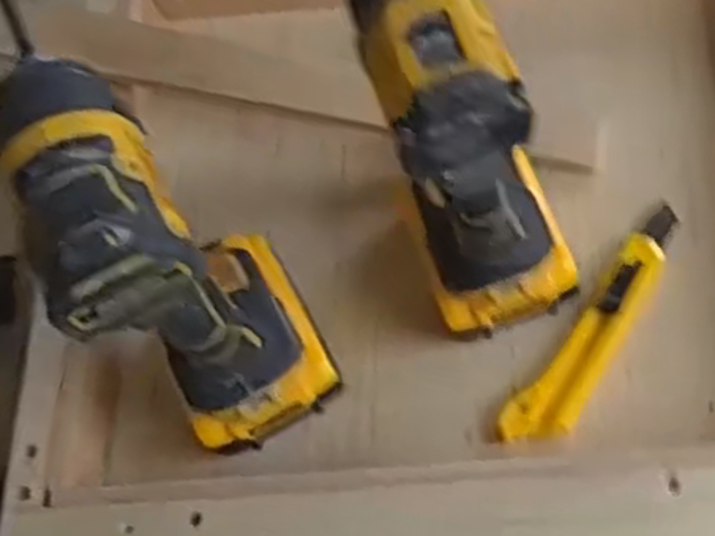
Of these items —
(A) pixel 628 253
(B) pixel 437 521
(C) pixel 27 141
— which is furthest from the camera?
(A) pixel 628 253

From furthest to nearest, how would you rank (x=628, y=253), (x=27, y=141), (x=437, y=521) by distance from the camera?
(x=628, y=253) → (x=437, y=521) → (x=27, y=141)

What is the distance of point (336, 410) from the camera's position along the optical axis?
643 millimetres

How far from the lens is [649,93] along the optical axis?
67.8cm

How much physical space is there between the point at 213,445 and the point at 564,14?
349mm

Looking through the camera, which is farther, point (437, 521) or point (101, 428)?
point (101, 428)

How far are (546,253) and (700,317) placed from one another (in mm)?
101

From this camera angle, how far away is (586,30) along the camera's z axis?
69.5 cm

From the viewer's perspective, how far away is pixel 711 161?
2.119 feet

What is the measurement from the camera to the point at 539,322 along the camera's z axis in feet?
2.058

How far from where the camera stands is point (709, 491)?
523 mm

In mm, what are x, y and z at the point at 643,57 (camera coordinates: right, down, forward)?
(189, -139, 686)

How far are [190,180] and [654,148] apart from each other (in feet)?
0.950

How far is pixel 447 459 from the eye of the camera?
1.957 feet

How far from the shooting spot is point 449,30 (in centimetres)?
43.4

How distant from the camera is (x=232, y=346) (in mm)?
548

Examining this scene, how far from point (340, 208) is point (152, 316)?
261 millimetres

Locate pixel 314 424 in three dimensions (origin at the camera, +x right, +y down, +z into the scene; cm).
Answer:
(-2.1, 9.2, 64.6)

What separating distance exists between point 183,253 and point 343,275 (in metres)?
0.249

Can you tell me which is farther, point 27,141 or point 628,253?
point 628,253

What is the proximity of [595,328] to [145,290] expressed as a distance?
27.8 cm

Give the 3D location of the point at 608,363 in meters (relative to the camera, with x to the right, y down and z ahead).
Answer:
(0.145, 0.055, 0.603)
